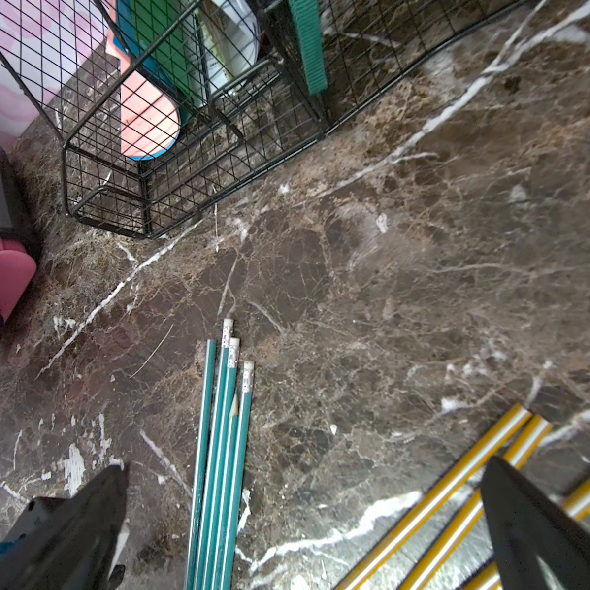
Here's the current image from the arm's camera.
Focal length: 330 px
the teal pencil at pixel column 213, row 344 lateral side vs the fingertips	Left
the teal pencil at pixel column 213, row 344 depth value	25 cm
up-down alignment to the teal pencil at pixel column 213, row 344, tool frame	Down 6 cm
